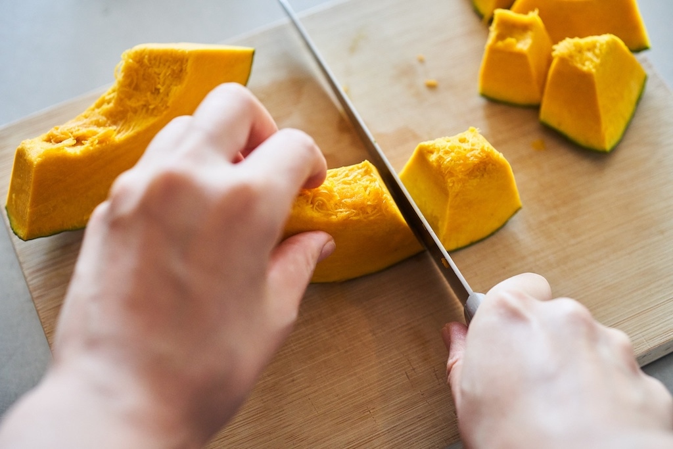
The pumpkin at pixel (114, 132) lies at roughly 14.7 inches from the camera.
